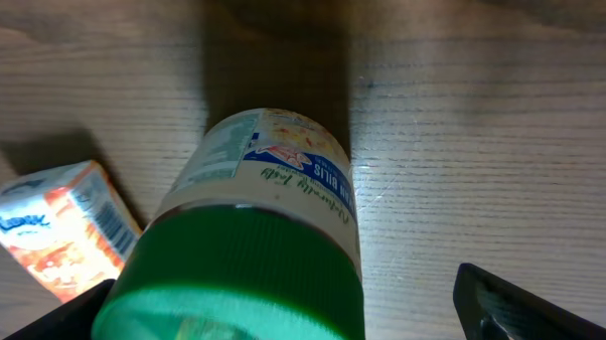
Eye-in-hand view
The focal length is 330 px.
> With a depth crop keeping only points farther than some threshold, which of the barcode at (110,224) or the green cap at (238,288) could be kept while the other is removed?
the barcode
> If the picture were rotated 270 degrees clockwise, would the barcode at (110,224) appear above or below the green cap at (238,288)?
below
> Suppose the lens is sharp at the distance of the green cap at (238,288). Is the barcode at (110,224) blurry from being behind the focus or in front of the focus?
behind the focus
> If the photo were rotated 180 degrees, would the green cap at (238,288) be to the left or right of the barcode at (110,224)?
left
